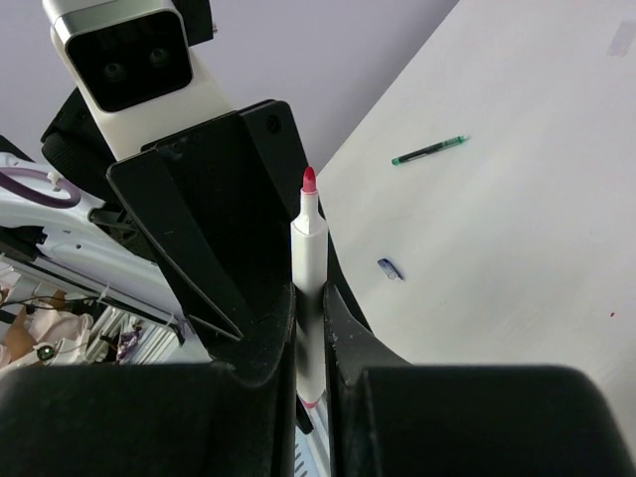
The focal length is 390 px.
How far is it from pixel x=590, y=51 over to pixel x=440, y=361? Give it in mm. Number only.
379
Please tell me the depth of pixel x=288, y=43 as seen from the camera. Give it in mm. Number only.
690
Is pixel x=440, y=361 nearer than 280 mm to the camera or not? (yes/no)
No.
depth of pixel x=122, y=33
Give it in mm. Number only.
138
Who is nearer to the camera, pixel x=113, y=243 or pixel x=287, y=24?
pixel x=113, y=243
